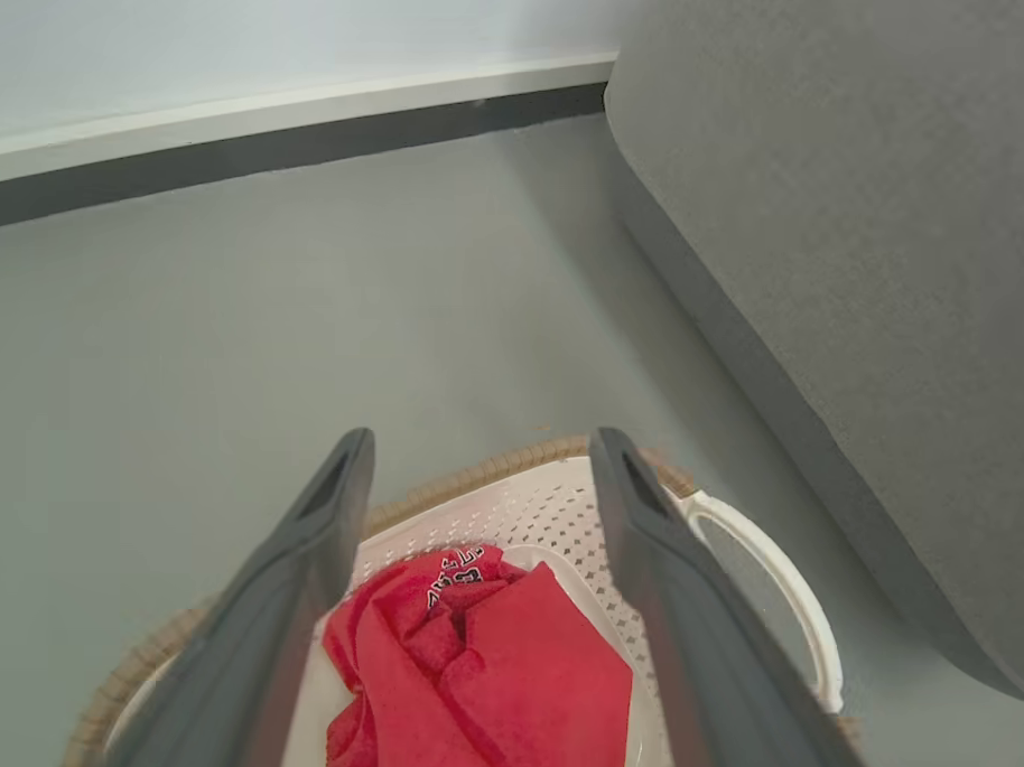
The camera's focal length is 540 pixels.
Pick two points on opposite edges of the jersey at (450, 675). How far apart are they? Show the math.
True size ≈ 17.1 cm
Endpoints: (340, 675), (632, 675)
Apparent size = 632 − 340 = 292 px
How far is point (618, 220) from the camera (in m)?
0.563
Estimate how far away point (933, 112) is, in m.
0.258
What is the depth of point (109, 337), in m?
0.394
